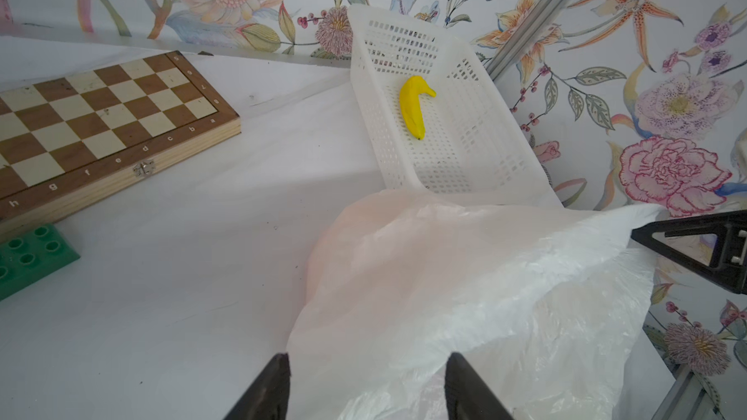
1. What is the projected distance from the fingertips to the chessboard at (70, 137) along the approach direction?
21.4 cm
2. Vertically, in the tool's frame, how far is it from the tool tip's line to the chessboard?
up by 2.6 cm
3. For alignment with the chessboard, would you move the gripper left or right?
left
